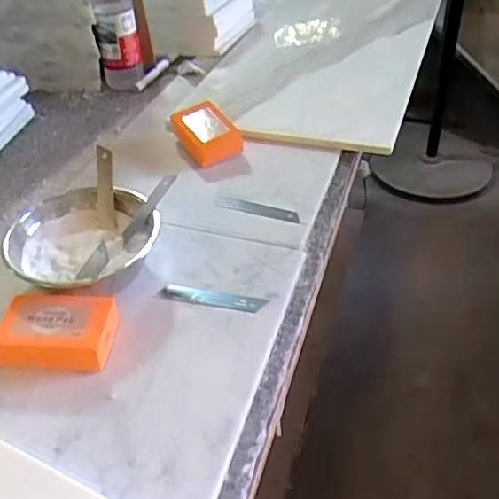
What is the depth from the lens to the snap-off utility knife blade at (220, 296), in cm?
56.0
